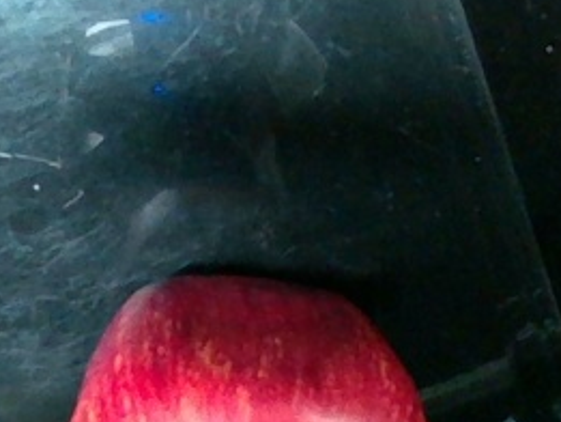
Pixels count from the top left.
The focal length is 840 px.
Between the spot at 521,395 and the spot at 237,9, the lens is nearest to the spot at 237,9.
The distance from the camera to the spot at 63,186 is 6.6 in.
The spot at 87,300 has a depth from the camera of 6.9 in.
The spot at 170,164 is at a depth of 6.7 in.
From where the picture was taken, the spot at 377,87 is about 6.7 in away.
